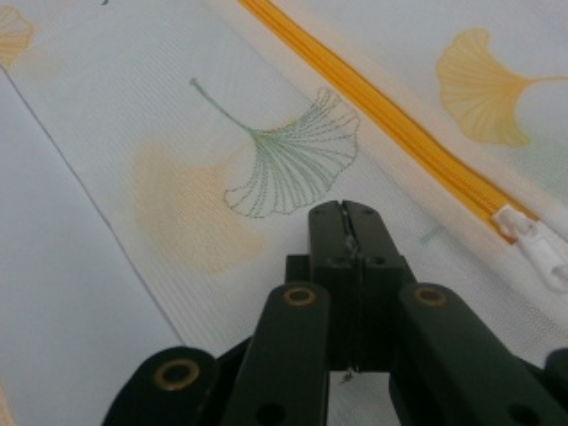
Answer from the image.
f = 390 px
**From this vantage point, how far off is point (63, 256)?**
It's 12.4 cm away.

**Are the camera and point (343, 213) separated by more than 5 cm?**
yes

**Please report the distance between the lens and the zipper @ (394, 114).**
About 12.8 cm from the camera.

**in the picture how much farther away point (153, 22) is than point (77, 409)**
Point (153, 22) sits 5.2 cm further back.

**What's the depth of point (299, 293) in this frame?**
Point (299, 293) sits about 7.1 cm away.

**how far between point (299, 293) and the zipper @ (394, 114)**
It's about 8.2 cm.

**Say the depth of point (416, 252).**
It's roughly 11.0 cm from the lens.

